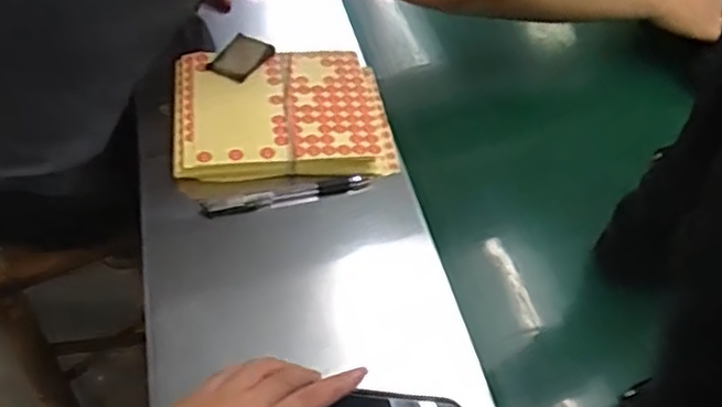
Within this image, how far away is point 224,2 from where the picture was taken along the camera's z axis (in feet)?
2.726

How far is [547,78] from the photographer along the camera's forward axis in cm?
91.8

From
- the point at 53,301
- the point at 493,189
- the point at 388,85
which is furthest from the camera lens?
the point at 53,301

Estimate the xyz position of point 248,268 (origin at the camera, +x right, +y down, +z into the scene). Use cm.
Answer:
(-16.0, 9.3, 101.5)

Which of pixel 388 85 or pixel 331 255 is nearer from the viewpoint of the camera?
pixel 388 85

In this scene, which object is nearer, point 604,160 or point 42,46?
point 42,46

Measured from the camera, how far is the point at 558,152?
0.991m

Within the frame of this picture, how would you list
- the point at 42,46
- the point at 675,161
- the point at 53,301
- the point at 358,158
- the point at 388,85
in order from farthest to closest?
the point at 53,301 > the point at 388,85 > the point at 42,46 > the point at 358,158 > the point at 675,161

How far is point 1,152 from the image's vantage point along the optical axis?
71.5 cm

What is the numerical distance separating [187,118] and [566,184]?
0.573 metres

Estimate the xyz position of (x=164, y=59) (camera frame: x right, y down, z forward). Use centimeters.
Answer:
(-20.9, -15.4, 75.3)

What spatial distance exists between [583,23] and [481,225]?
0.337 meters

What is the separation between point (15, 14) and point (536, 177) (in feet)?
2.264

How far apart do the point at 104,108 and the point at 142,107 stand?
3.9 centimetres

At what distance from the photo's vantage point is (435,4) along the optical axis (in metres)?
0.747

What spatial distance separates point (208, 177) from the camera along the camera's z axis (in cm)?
63.4

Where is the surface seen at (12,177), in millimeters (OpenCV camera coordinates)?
(-353, -27, 712)

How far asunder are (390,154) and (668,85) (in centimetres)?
45.3

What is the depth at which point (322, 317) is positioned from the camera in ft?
3.985

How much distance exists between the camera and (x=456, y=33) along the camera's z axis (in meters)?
0.829

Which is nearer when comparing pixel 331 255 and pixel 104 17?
pixel 104 17

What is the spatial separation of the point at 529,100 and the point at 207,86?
45.0 cm

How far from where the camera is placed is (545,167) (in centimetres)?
100.8
